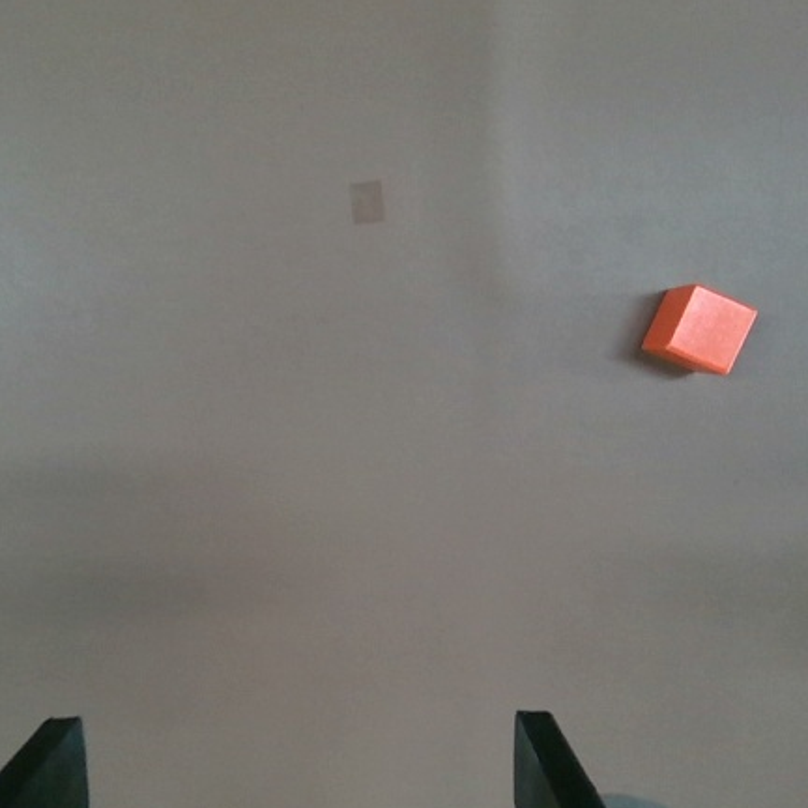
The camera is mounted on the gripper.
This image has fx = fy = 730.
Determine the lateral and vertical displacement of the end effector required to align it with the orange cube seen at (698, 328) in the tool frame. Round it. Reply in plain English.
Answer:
It's 0.25 m to the right and 0.12 m up in the gripper's frame.
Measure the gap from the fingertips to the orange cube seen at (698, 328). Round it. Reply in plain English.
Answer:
It's 0.44 m.
